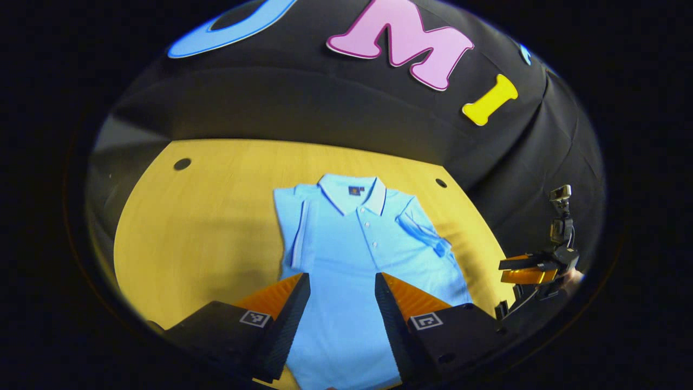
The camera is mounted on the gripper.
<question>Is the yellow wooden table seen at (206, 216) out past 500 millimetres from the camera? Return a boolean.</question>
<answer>false</answer>
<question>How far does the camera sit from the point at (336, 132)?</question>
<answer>about 459 millimetres</answer>
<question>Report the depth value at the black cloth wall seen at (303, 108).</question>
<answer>about 353 millimetres</answer>
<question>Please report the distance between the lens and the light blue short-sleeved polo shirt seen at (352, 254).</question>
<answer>about 281 millimetres</answer>
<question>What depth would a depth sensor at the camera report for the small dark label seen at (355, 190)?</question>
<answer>about 409 millimetres</answer>
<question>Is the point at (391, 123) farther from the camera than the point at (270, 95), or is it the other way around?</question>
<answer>the point at (391, 123)</answer>
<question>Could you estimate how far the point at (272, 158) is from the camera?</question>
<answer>about 410 millimetres</answer>
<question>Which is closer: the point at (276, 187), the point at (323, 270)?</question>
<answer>the point at (323, 270)</answer>
